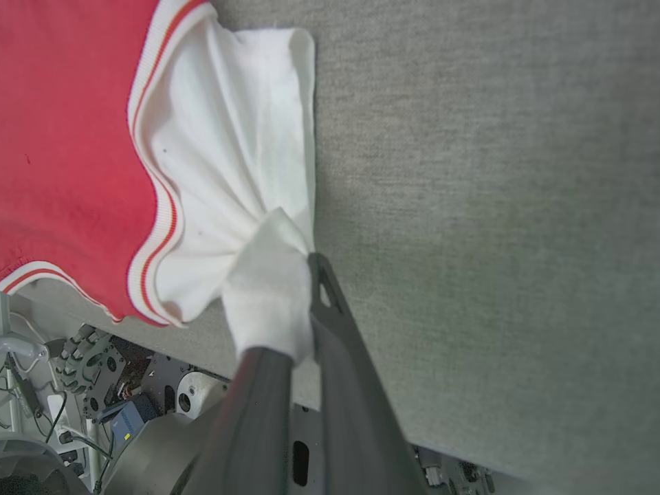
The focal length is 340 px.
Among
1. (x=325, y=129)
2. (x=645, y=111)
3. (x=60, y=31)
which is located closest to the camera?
(x=645, y=111)

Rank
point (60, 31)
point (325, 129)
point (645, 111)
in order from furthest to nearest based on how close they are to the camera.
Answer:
point (60, 31) → point (325, 129) → point (645, 111)

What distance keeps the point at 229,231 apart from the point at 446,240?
0.086 meters

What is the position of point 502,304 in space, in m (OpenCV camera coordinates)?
(0.055, 0.018, 0.111)

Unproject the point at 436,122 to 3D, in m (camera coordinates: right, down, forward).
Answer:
(0.033, -0.039, 0.107)

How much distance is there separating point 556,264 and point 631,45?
6.1cm

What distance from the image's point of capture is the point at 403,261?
11.9 cm

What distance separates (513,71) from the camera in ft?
0.322

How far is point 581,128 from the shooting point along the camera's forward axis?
0.311ft

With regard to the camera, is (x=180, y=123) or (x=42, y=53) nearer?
(x=180, y=123)

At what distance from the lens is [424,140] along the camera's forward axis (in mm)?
110

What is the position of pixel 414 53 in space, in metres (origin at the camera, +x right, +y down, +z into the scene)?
(0.027, -0.061, 0.107)

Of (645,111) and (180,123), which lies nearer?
(645,111)

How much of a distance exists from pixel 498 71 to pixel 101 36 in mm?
180

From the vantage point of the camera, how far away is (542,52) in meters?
0.095

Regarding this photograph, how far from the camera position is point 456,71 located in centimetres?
10.3

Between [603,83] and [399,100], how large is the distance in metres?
0.054

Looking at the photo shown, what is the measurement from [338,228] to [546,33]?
0.276 feet

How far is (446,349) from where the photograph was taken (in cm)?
12.1

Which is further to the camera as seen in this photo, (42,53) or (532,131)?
(42,53)

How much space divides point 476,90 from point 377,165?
0.036 metres

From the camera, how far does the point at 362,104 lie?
0.115 meters

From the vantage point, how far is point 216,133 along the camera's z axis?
0.134m
